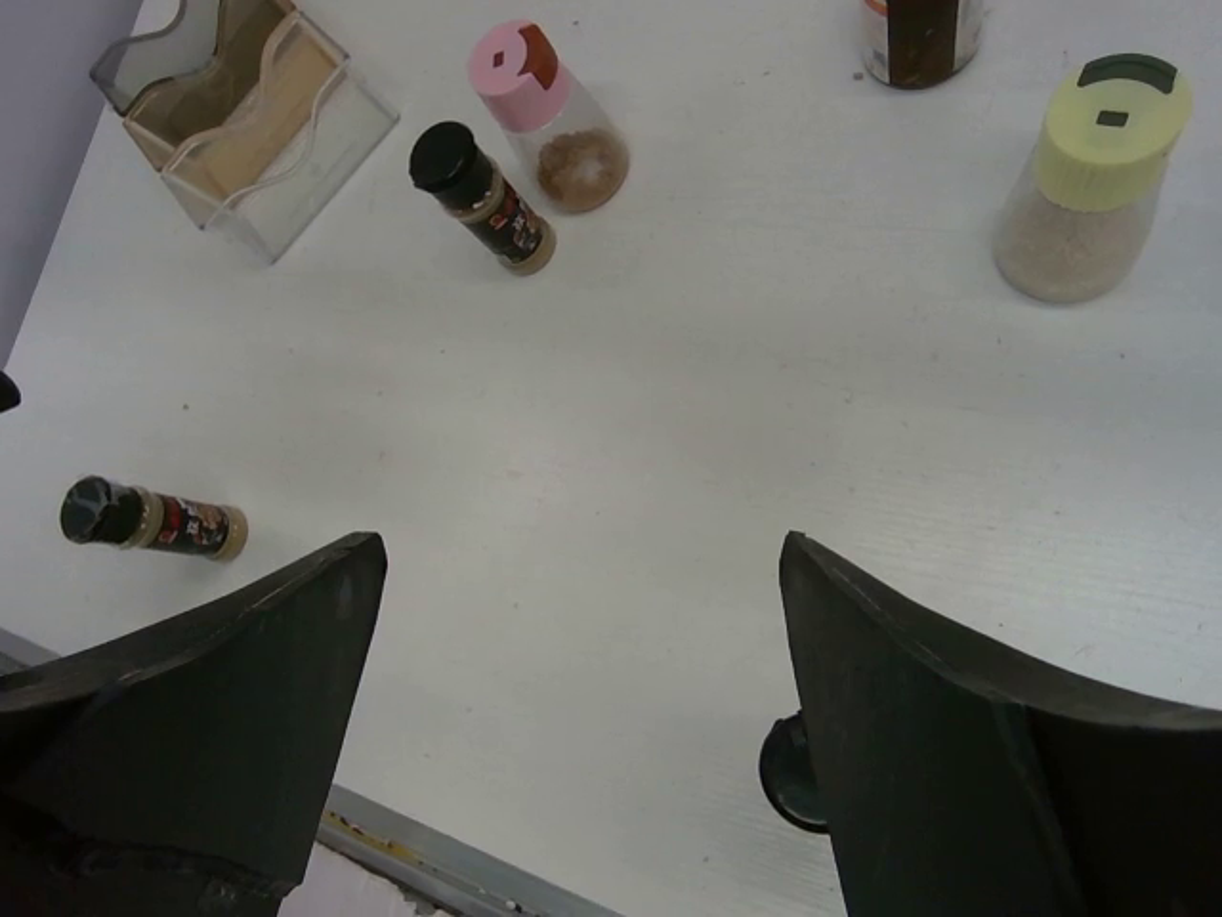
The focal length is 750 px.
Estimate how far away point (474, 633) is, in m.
0.44
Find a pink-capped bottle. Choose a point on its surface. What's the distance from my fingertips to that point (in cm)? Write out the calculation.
Where the fingertips would meet: pixel (579, 553), depth ≈ 14.9 cm
Pink-capped bottle: pixel (554, 123), depth ≈ 41.5 cm
Forward = object depth − fingertip depth = 41.5 − 14.9 = 26.6 cm
Right of the fingertips ≈ -2.6 cm
Down from the fingertips ≈ -21.0 cm
Total distance = √(forward² + right² + down²) = √(26.6² + (-2.6)² + (-21.0)²) = 34.0 cm
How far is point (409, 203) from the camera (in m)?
0.54
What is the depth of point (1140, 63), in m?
0.27
